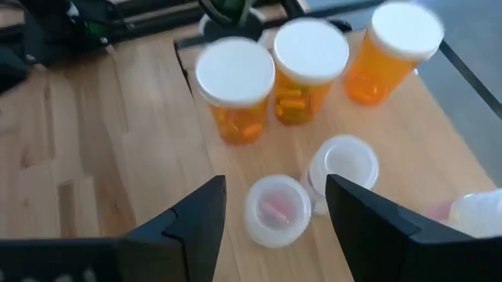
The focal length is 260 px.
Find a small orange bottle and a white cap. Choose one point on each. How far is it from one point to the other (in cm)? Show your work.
Small orange bottle: at (405, 31), depth ≈ 15.6 cm
White cap: at (234, 67), depth ≈ 14.4 cm
Offset across the image ≈ 10.8 cm
Depth offset = 15.6 - 14.4 = 1.2 cm
Straight-line distance = √(offset across the image² + depth offset²) = √(10.8² + 1.2²) = 10.9 cm
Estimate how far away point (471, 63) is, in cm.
152.5
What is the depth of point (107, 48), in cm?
40.8
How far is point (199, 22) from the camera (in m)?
0.446
